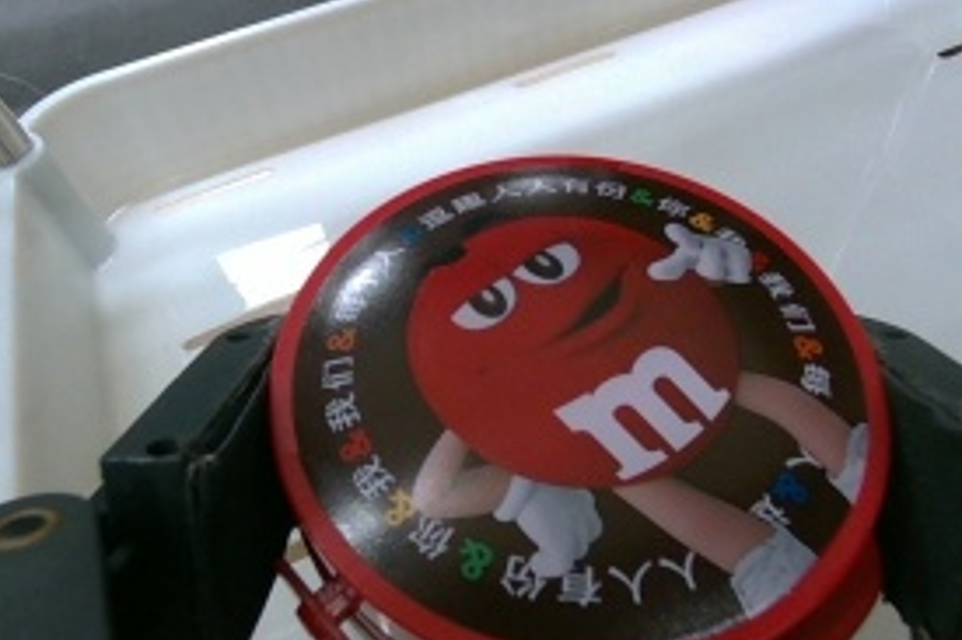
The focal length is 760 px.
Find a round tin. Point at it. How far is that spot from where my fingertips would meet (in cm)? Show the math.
Where the fingertips would meet: at (561, 355), depth ≈ 11.4 cm
Round tin: at (575, 389), depth ≈ 7.9 cm
Ahead = object depth - fingertip depth = 7.9 - 11.4 = -3.5 cm
Right of the fingertips ≈ -0.1 cm
Down from the fingertips ≈ 0.1 cm
Straight-line distance = √(ahead² + right² + down²) = √((-3.5)² + (-0.1)² + 0.1²) = 3.5 cm
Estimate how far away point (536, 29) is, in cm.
24.6
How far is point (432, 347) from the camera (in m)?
0.082
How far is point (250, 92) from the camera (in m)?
0.217
